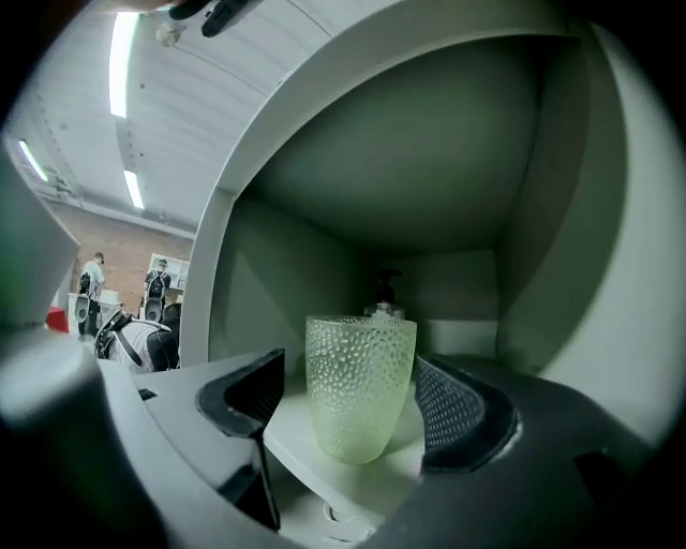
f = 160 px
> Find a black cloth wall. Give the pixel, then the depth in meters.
not found
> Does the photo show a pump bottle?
yes
